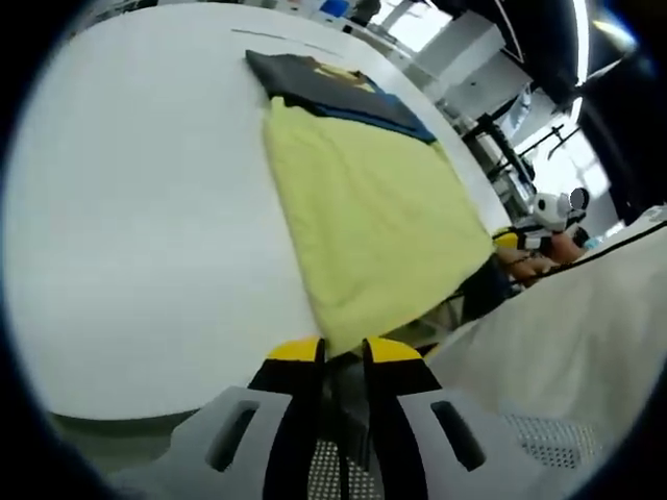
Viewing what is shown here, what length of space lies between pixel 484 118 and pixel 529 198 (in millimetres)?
1479

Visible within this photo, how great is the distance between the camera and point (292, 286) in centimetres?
13.2

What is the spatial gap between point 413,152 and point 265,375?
0.339 m

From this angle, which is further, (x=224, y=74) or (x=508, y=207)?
(x=508, y=207)

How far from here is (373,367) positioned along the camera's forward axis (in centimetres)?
8.5

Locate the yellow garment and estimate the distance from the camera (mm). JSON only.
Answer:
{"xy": [368, 211], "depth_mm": 193}

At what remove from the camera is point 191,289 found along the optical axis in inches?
3.86

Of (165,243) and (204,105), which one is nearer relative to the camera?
(165,243)

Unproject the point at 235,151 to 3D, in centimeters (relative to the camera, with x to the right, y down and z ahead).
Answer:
(-8.6, -7.4, 14.9)

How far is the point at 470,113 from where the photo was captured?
330.9 cm

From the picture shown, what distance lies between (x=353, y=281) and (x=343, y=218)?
52 mm

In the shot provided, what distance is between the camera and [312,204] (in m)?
0.164

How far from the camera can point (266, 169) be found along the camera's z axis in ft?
0.517

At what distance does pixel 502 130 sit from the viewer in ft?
2.011

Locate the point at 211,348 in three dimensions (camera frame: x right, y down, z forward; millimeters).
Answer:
(-69, 54, 91)

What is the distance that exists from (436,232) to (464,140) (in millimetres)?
846

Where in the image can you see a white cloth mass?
(563, 343)

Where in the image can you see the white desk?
(145, 207)

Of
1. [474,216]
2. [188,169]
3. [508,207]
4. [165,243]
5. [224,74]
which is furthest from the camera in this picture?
[508,207]

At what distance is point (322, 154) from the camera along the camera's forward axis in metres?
0.195
